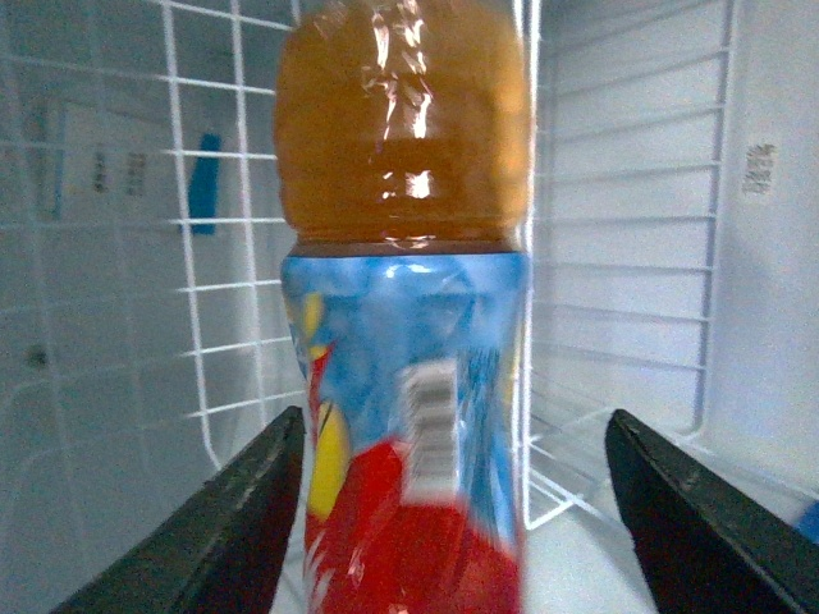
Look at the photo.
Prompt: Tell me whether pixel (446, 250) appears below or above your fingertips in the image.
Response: above

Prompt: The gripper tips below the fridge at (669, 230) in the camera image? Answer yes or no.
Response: yes

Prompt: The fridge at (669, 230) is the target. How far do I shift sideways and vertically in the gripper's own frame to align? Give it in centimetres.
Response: 17.0 to the right; 5.6 down

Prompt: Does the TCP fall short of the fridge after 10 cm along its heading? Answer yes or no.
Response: yes

